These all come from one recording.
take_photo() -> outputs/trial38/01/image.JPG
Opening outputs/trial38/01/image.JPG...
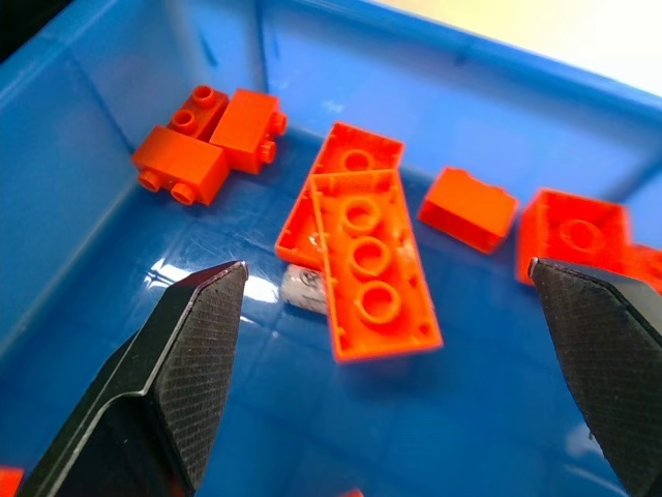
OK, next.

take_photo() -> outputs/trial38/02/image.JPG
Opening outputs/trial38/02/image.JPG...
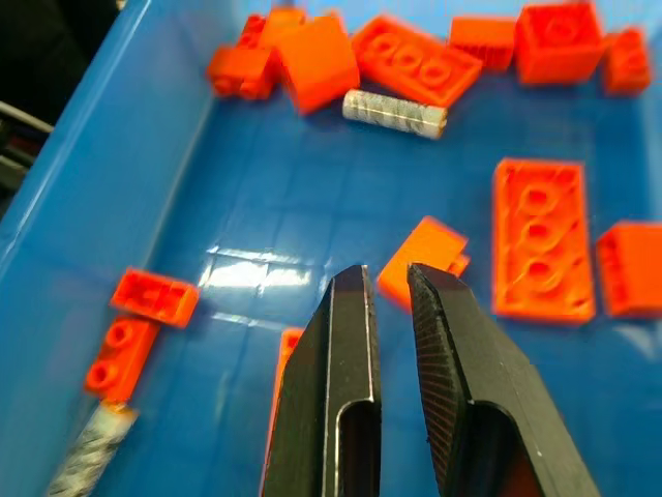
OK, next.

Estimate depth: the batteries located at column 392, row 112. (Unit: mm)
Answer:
roughly 199mm
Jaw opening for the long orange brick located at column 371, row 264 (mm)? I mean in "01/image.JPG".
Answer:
roughly 30mm
